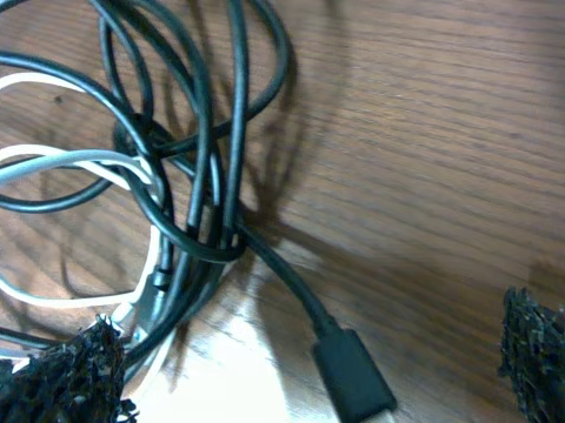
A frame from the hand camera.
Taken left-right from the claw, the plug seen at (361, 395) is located 0.5 in right.
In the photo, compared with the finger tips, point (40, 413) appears lower.
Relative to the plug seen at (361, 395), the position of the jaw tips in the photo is higher.
